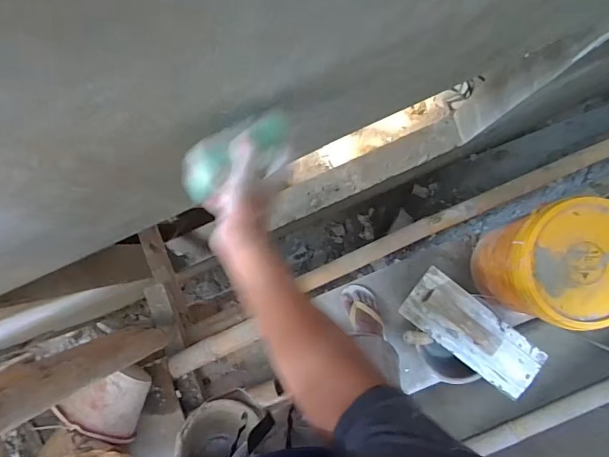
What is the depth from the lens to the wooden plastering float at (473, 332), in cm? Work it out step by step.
Opposite edges: (414, 287), (535, 379)
Real size across the line of sight ~ 40.2 cm
Size in pixels = sqrt((535 - 414)**2 + (379 - 287)**2) = 152 px
Focal length ~ 420 px
Distance = focal length * real size / size in pixels = 420 * 40.2 / 152 = 111.1 cm
